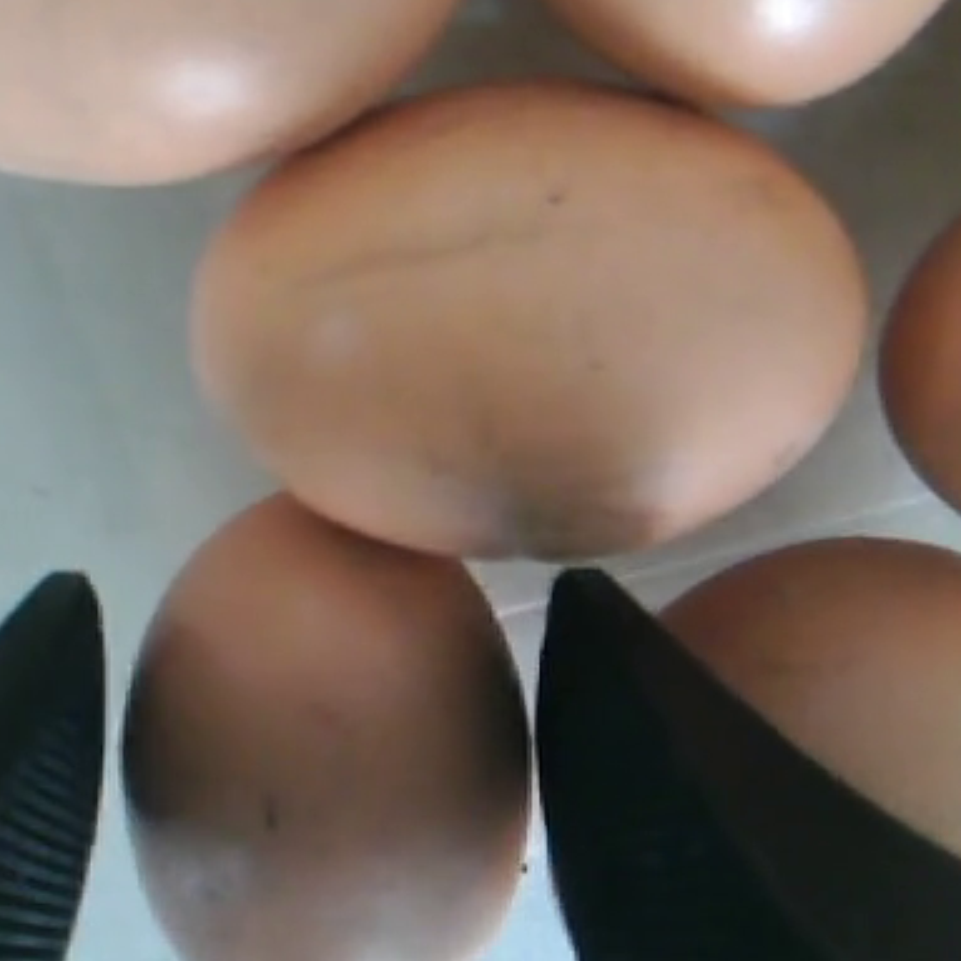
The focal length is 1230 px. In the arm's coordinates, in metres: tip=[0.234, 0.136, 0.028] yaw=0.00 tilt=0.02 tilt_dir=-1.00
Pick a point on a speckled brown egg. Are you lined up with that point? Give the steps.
Speckled brown egg: at (897, 658)
Where the gripper would land: (326, 659)
Gap right in the image ~ 0.049 m
Gap up in the image ~ 0.009 m
Image right, in the arm's axes = (cos(yaw), sin(yaw)) = (cos(0.00), sin(0.00)) = (1.000, 0.000)
Image up, in the arm's axes = (-sin(yaw), cos(yaw)) = (0.000, 1.000)
Move = gap right * image right + gap up * image up = 0.049 * (1.000, 0.000) + 0.009 * (0.000, 1.000) = (0.049, 0.009) m
Target = tip + move = (0.234, 0.136) + (0.049, 0.009) = (0.283, 0.145) m
Distance to move = sqrt(0.049**2 + 0.009**2) = 0.050 m
Lined up (within 0.02 m)? 0.050 >= 0.02, so no
